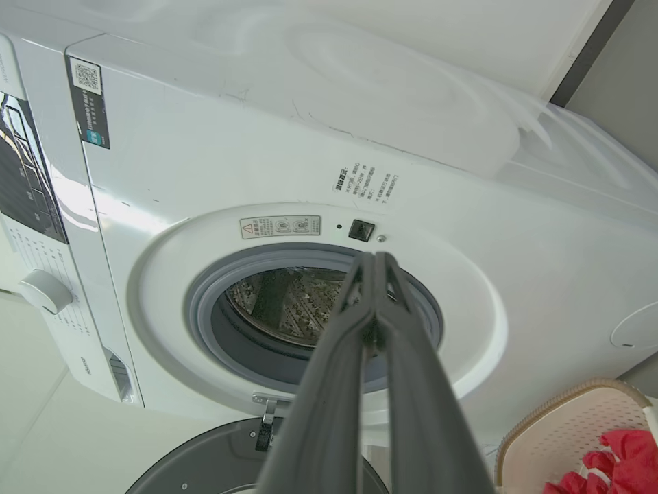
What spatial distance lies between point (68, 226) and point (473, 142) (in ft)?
1.363

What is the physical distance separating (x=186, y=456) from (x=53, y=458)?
0.897m

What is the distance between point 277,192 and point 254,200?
0.075ft

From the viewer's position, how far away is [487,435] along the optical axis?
0.609m

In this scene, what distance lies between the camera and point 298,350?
25.02 inches

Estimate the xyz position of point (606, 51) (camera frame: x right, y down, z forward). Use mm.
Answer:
(608, -432, 646)

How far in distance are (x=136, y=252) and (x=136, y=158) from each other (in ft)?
0.378

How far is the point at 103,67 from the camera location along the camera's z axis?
24.7 centimetres

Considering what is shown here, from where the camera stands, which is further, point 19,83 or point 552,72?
point 552,72

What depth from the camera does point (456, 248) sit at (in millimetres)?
317

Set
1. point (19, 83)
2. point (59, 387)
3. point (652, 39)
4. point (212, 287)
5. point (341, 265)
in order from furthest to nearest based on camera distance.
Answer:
point (59, 387) → point (652, 39) → point (212, 287) → point (341, 265) → point (19, 83)

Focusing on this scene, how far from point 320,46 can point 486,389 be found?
0.550 meters

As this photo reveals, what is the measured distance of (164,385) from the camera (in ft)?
1.868

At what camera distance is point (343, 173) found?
0.278 m

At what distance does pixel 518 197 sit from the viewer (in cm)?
27.4

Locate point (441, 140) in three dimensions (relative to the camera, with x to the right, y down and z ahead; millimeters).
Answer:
(104, -99, 300)

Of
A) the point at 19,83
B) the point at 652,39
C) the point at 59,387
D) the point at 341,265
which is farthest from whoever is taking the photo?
the point at 59,387

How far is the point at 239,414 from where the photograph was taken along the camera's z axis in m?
0.615

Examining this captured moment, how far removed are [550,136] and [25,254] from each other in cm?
69.4

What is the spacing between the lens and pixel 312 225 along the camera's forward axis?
1.125 ft

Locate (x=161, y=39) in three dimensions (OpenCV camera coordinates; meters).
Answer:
(-0.142, -0.176, 0.296)

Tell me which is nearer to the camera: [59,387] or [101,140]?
[101,140]
